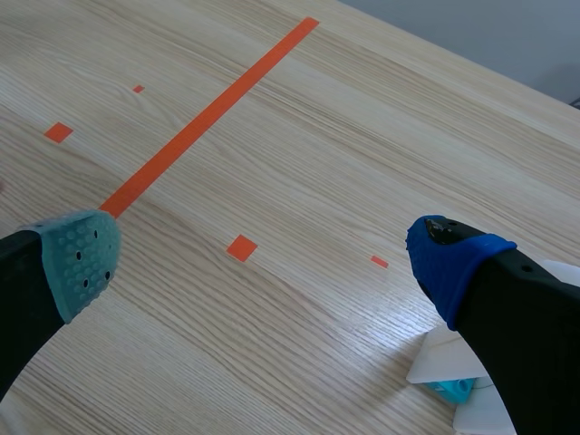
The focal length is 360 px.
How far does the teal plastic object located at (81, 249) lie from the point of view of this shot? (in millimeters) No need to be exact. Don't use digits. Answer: ninety millimetres
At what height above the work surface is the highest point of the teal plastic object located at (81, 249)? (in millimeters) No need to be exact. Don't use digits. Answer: two hundred ten millimetres
